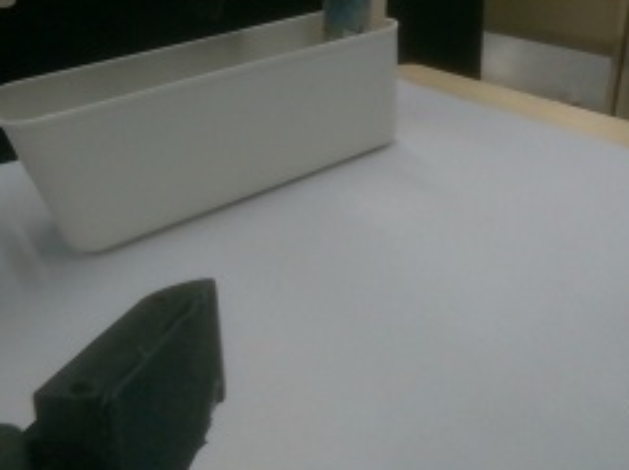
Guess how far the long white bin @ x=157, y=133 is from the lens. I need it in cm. around 35.1 cm
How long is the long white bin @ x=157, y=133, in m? around 0.254 m
